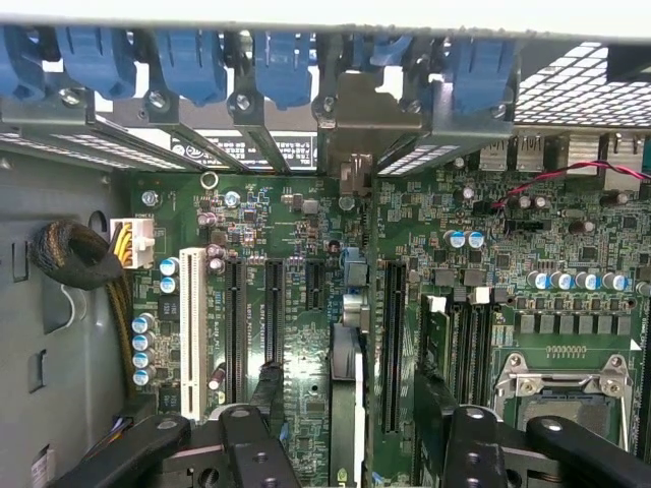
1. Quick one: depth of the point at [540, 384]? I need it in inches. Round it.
8 inches
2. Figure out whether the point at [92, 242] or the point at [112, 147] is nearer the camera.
the point at [112, 147]
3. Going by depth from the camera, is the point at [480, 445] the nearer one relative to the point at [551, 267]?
yep
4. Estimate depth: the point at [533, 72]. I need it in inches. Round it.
4 inches
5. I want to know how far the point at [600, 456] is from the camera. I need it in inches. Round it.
3 inches
